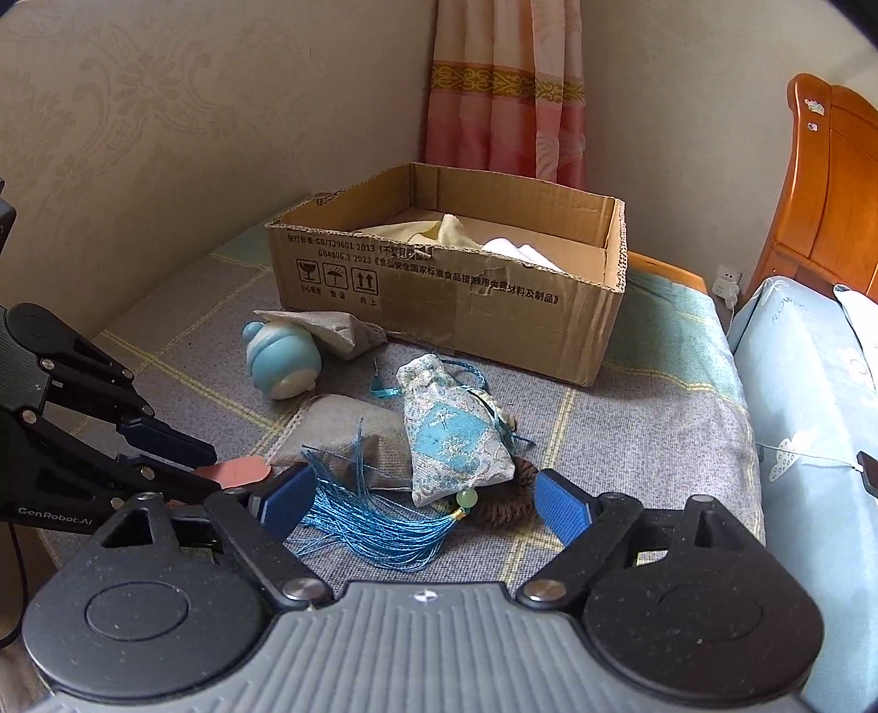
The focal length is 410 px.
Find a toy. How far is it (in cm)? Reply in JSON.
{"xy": [285, 362], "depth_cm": 22.5}
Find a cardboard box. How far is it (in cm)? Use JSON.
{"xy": [532, 318], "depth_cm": 24.0}
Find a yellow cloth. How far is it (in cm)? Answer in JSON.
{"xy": [446, 231], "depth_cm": 37.0}
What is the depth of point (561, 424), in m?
0.242
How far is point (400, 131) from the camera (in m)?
0.725
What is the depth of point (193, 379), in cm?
26.6
